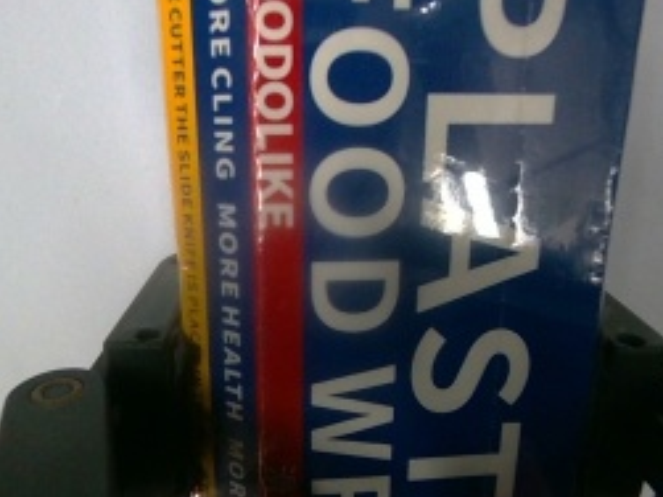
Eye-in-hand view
What is the Euclidean distance between the spot at pixel <526, 228> and the plastic wrap box at <405, 212>?
Answer: About 0.6 inches.
What distance is there between the spot at pixel <579, 204> and the spot at pixel <186, 374>?
Answer: About 2.0 inches.
Which is nearer to the camera, would you say: the plastic wrap box at <405, 212> or the spot at pixel <30, 138>?
Answer: The plastic wrap box at <405, 212>.
Between the spot at pixel <30, 138> and the spot at pixel <492, 167>, how far is it?
Answer: About 3.8 inches.
From this vantage point, how far off is the spot at pixel <492, 167>?
Answer: About 2.6 inches.
What is the true 3D distance from the spot at pixel <574, 204> to the spot at pixel <439, 210>?
Answer: About 0.6 inches.
How much distance separates the camera from the spot at pixel <439, 210>?
Answer: About 2.6 inches.
Compute the depth of the spot at pixel <526, 228> in camera coordinates.
Answer: About 2.6 inches.
